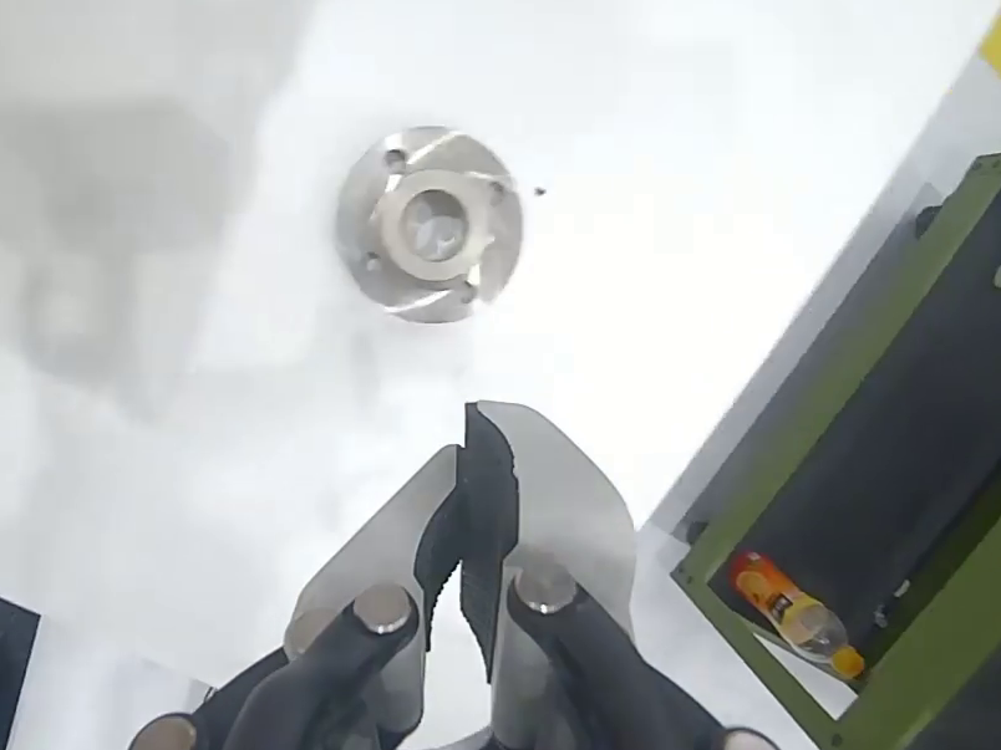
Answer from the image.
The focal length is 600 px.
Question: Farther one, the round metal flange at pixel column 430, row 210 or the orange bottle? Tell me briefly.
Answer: The orange bottle is more distant.

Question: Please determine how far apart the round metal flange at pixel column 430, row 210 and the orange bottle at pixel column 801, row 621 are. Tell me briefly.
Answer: Straight line: 75.9 centimetres.

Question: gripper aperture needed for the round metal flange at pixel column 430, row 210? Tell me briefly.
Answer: 5.6 centimetres

